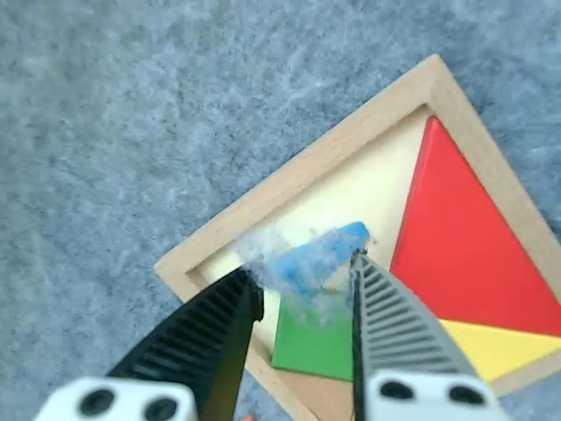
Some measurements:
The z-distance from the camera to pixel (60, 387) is 18.6 cm.
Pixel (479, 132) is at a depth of 11.9 cm.
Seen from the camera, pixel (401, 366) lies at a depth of 8.1 cm.
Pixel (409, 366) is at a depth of 8.1 cm.
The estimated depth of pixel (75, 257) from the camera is 16.1 cm.
